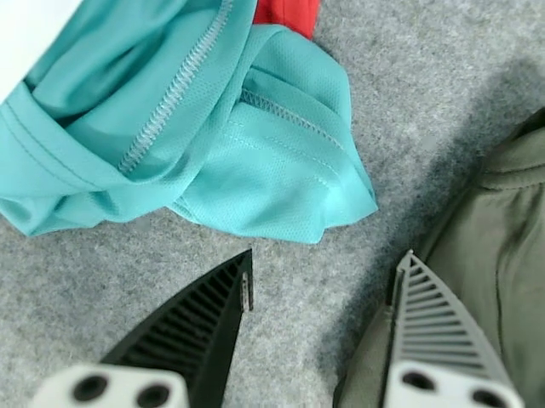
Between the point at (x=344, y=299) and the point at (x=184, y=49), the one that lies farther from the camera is the point at (x=344, y=299).
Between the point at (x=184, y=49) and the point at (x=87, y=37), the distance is 0.032 meters.
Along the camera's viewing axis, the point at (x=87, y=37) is 0.130 meters out.
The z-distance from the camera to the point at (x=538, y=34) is 0.180 meters.
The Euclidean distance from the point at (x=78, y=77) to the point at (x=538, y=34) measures 0.200 meters.
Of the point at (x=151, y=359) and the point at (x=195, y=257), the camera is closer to the point at (x=151, y=359).
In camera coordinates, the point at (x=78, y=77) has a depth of 0.130 meters.
